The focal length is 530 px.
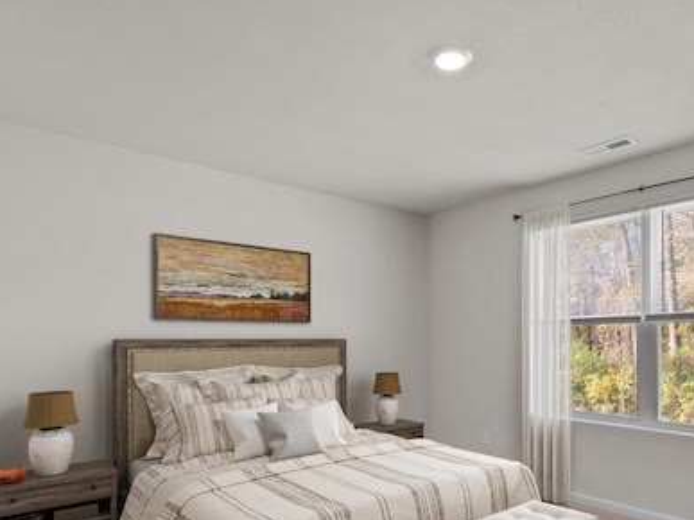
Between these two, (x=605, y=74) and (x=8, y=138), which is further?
(x=8, y=138)

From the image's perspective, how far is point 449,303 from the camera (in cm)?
514

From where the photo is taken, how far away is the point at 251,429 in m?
3.30

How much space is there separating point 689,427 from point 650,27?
101 inches

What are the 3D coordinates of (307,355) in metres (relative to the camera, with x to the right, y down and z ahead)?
(-0.30, 0.80, 4.42)

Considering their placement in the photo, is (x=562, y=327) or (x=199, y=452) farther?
(x=562, y=327)

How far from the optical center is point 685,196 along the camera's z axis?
3323mm

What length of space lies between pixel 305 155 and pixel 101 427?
2260mm

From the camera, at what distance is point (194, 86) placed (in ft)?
9.73

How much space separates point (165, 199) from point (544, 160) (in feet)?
8.94

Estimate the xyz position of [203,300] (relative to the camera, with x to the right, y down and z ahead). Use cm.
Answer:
(-103, 31, 412)

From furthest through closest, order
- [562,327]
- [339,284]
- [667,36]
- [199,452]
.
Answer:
1. [339,284]
2. [562,327]
3. [199,452]
4. [667,36]

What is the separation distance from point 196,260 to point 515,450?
300cm

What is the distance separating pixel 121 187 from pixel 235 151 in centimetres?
79

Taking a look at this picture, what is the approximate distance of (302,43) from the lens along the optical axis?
2.49m

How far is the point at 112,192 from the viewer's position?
12.7 feet

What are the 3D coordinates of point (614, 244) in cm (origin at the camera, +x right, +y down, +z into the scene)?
(204, -12, 383)

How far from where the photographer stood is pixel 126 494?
348cm

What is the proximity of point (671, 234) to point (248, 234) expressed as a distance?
3.16m

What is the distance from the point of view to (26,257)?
3.56 metres

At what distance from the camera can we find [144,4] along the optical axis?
2.29 metres

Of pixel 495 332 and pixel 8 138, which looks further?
pixel 495 332

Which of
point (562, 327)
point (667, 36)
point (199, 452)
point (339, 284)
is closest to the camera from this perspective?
point (667, 36)
